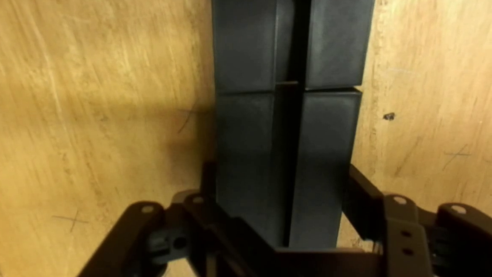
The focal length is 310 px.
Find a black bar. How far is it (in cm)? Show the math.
Pixel: (324, 151)
Edge pixels: (296, 166), (347, 172)
Size in pixels = sqrt((347 - 296)^2 + (172 - 166)^2) = 51 px
True size ≈ 2.4 cm
Distance = focal length * true size / size in pixels = 310 * 2.4 / 51 = 14.6 cm
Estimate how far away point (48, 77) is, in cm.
13.9
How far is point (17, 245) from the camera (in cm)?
17.7
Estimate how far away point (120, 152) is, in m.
0.157
